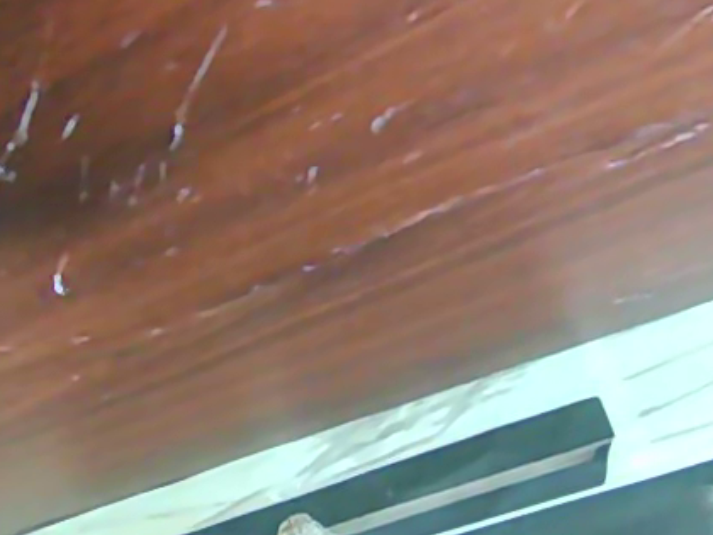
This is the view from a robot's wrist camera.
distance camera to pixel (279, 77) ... 17.1 centimetres
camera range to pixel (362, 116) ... 19.4 centimetres
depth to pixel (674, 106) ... 24.2 centimetres
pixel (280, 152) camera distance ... 19.7 centimetres
